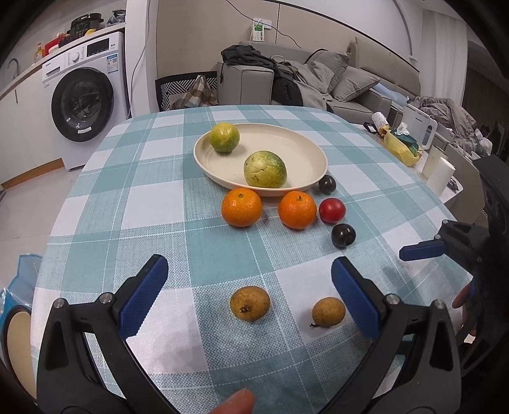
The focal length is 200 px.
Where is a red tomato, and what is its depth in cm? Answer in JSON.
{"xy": [333, 210], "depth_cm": 19.9}
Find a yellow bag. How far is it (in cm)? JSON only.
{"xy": [393, 144], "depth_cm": 56.6}
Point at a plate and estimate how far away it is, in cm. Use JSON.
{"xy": [304, 160], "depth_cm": 30.9}
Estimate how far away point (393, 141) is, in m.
0.568
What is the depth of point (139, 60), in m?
0.772
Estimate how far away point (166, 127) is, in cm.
39.1
